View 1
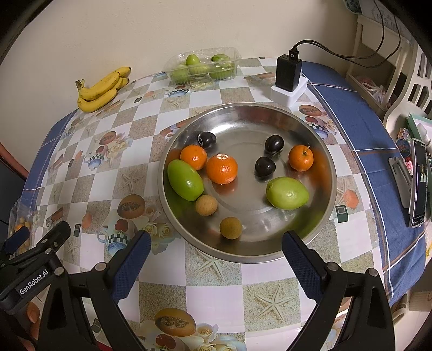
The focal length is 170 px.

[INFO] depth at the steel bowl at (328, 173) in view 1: 18.0 centimetres.
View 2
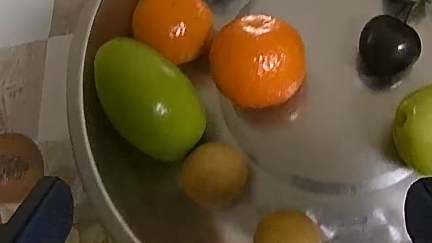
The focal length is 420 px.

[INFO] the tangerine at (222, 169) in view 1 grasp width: 3.9 centimetres.
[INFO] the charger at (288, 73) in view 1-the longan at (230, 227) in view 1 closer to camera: The longan.
